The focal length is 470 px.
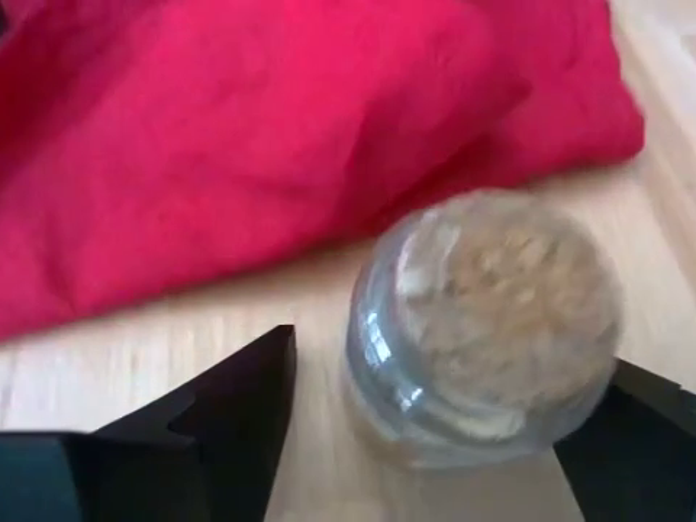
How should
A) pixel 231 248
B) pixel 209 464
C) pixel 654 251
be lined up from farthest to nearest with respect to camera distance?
pixel 654 251 → pixel 231 248 → pixel 209 464

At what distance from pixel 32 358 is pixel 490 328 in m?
0.104

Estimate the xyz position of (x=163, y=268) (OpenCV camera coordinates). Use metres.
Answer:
(-0.041, 0.002, 0.106)

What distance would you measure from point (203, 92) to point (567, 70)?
0.359 feet

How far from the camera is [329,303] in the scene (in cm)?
11.9

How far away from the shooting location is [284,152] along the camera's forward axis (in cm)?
10.0

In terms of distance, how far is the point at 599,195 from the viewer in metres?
0.137

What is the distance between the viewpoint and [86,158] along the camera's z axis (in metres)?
0.111

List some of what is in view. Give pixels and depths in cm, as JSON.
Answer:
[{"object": "round tan-grey pot", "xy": [485, 341], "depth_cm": 6.3}]

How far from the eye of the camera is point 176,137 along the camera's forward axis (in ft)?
0.355

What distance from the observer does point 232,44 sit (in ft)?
0.369

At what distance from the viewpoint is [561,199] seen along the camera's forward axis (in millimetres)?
136

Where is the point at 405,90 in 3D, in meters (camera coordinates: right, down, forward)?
(0.011, -0.034, 0.093)

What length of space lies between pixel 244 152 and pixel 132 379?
0.189ft

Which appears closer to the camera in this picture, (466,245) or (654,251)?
(466,245)

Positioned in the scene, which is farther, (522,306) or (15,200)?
(15,200)

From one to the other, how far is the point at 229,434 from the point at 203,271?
49mm

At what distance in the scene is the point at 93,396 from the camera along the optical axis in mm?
106
